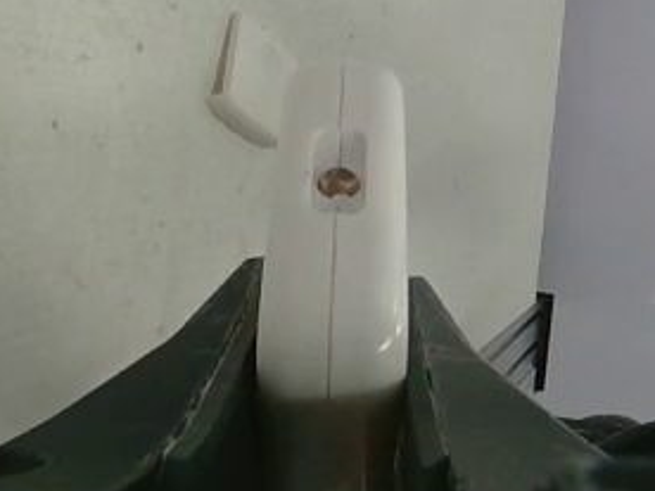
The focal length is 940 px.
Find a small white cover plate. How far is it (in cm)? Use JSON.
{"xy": [245, 77], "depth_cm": 31.3}
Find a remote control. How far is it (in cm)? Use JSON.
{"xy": [335, 195], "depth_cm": 11.7}
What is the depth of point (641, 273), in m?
0.816
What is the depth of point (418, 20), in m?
0.475
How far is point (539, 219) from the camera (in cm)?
81.3
